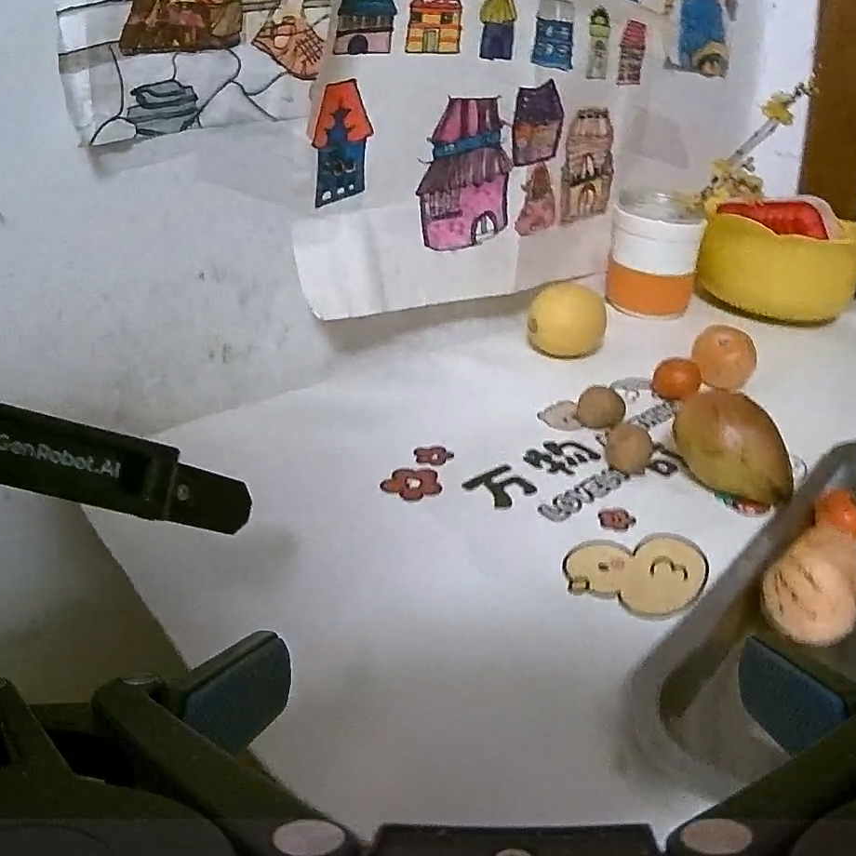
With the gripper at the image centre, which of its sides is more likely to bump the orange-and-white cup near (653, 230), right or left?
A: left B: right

B

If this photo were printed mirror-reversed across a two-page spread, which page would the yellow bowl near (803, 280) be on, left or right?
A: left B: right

A

